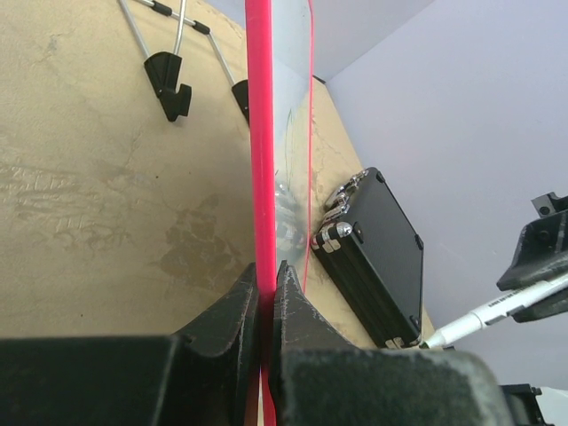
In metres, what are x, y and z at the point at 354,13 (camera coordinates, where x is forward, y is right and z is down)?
(0.739, 0.140, -0.435)

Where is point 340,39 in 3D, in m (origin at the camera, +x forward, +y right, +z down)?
(0.799, 0.118, -0.410)

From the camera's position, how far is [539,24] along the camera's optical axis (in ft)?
2.242

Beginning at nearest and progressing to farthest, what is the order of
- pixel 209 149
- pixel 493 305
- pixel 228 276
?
pixel 493 305
pixel 228 276
pixel 209 149

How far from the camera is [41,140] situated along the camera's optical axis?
0.242 m

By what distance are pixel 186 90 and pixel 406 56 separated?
66.4 cm

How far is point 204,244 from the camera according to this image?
32.2cm

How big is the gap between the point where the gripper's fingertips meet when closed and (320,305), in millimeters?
302

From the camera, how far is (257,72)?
0.092m

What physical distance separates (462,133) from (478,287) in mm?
335

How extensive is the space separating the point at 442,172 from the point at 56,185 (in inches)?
29.31

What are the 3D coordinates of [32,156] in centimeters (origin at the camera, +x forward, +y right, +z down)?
(23.3, -17.5, -4.0)

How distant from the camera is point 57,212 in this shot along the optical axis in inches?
9.06

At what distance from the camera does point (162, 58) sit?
1.162ft

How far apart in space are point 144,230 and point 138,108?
0.427 feet

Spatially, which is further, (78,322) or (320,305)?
(320,305)

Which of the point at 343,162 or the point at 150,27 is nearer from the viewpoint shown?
the point at 150,27

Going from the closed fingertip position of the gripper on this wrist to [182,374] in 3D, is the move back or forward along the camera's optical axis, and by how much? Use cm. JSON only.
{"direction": "back", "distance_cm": 10.5}

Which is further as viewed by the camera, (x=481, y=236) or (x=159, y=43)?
(x=481, y=236)

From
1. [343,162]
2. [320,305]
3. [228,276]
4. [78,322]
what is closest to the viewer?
[78,322]

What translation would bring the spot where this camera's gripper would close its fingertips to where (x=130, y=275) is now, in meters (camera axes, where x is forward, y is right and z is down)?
(0.104, -0.108, 0.019)

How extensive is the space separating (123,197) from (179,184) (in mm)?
64

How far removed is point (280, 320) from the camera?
9.2 cm

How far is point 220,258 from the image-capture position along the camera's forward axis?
33.1 cm

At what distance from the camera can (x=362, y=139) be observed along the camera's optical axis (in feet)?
2.903

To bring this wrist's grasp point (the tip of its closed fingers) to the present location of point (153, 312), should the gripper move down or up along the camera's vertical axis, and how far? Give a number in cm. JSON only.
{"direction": "down", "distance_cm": 4.7}

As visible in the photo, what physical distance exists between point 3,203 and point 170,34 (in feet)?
1.038
